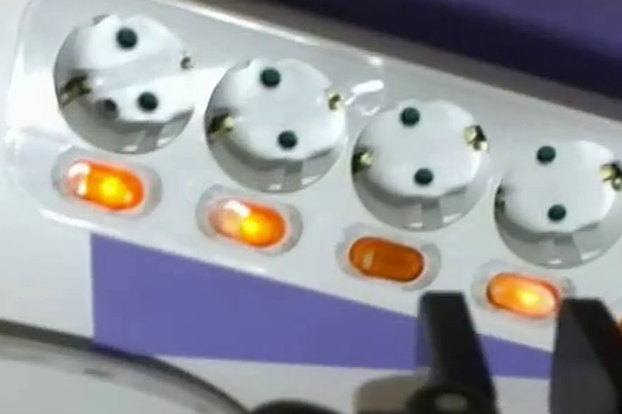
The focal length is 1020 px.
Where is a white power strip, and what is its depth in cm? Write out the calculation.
Location: (269, 143)
Endpoints: (506, 338), (577, 91)
Size in the image = sqrt((577 - 506)**2 + (338 - 91)**2) = 257 px
Real size ~ 7.6 cm
Distance from the camera = focal length * real size / size in the image = 1020 * 7.6 / 257 = 30.2 cm
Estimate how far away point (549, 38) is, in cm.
30.7
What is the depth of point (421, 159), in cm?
30.0
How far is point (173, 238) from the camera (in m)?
0.295
